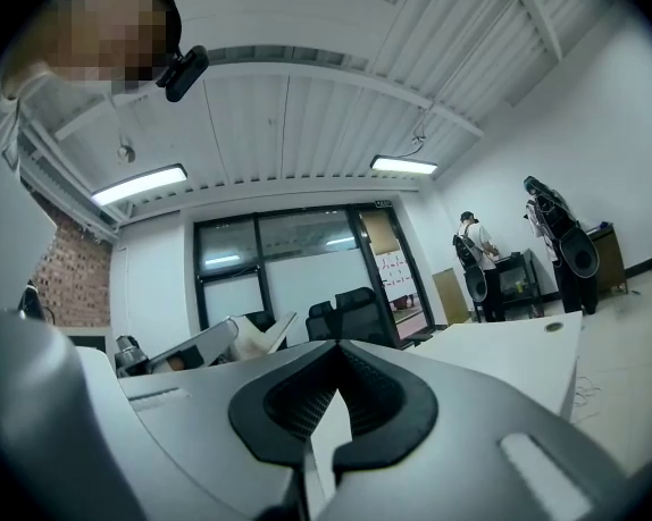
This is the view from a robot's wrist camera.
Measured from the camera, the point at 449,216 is 2.81 m away.
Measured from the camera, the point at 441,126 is 1.80 m away.
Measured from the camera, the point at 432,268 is 2.67 m away.
